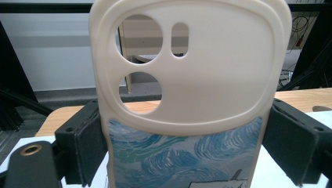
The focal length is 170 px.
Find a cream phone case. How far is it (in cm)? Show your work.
Pixel: (187, 86)
Edges: (97, 94), (274, 94)
Size in pixels = 274 - 97 = 177 px
Actual size ≈ 7.6 cm
Distance = focal length · actual size / size in pixels = 170 · 7.6 / 177 = 7.3 cm
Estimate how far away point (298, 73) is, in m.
1.252
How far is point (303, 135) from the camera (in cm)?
6.5
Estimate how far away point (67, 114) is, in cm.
32.8
